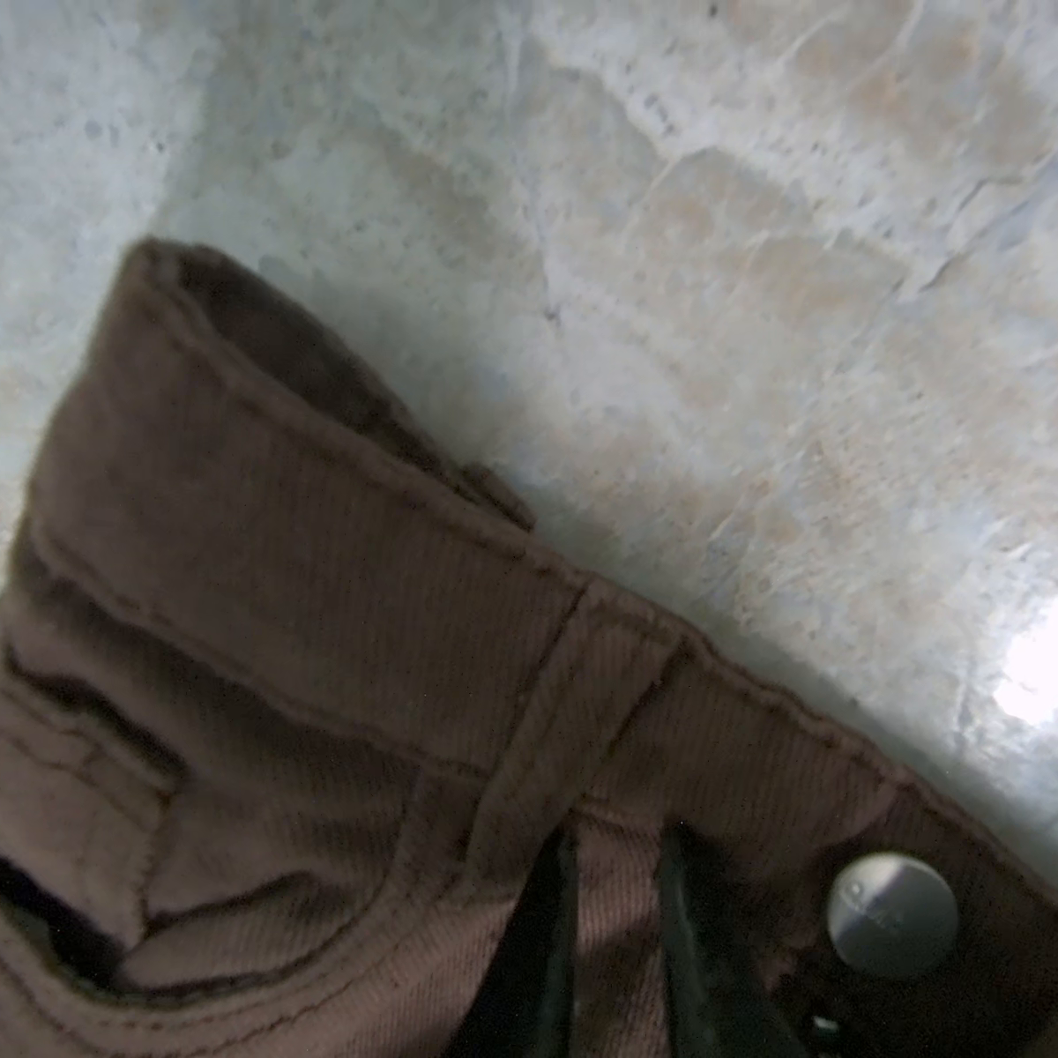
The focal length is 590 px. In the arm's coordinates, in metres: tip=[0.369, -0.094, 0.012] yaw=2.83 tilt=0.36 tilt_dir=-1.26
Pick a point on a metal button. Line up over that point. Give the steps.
Metal button: pixel (891, 911)
Where the gripper would land: (608, 860)
Gap right in the picture ≈ 0.041 m
Gap up in the picture ≈ 0.002 m
Picture right, in the arm's axes = (cos(yaw), sin(yaw)) = (cos(2.83), sin(2.83)) = (-0.952, 0.307)
Picture up, in the arm's axes = (-sin(yaw), cos(yaw)) = (-0.307, -0.952)
Move = gap right × picture right + gap up × picture up = 0.041 × (-0.952, 0.307) + 0.002 × (-0.307, -0.952) = (-0.040, 0.011) m
Target = tip + move = (0.369, -0.094) + (-0.040, 0.011) = (0.329, -0.083) m
Distance to move = √((-0.040)² + 0.011²) = 0.041 m
Lined up before the move (within 0.02 m)? 0.041 ≥ 0.02, so no
